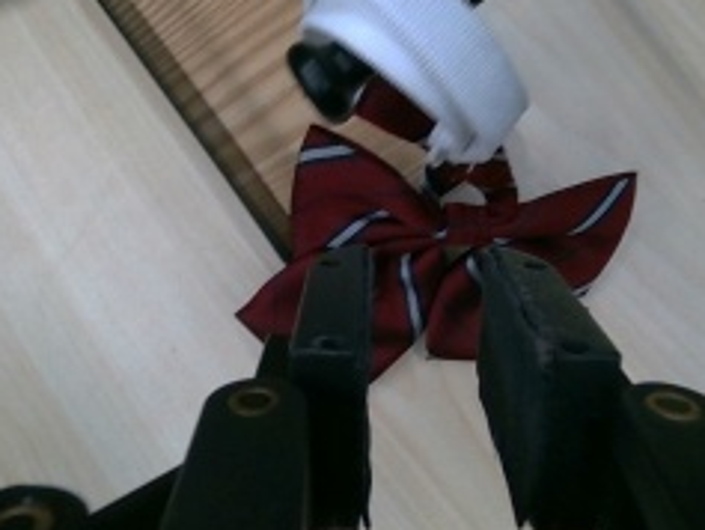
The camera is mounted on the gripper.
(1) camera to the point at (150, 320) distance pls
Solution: 29.0 centimetres, roughly.
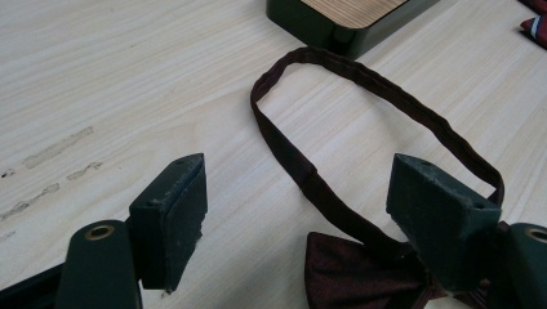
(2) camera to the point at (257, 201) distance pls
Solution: 15.3 centimetres, roughly.
